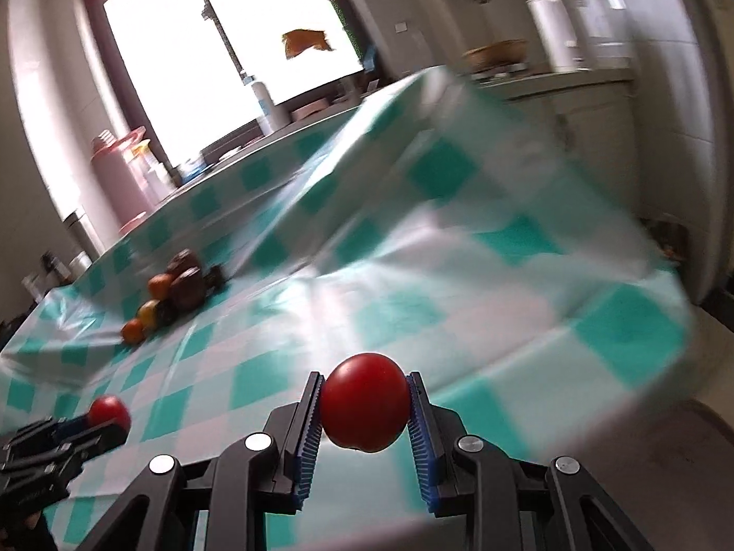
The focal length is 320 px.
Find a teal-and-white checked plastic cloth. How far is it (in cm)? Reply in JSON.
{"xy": [416, 226], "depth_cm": 28.9}
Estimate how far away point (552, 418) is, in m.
0.122
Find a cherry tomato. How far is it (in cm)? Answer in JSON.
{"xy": [364, 398], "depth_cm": 10.1}
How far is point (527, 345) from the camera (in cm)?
16.1
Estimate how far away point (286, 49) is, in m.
0.700
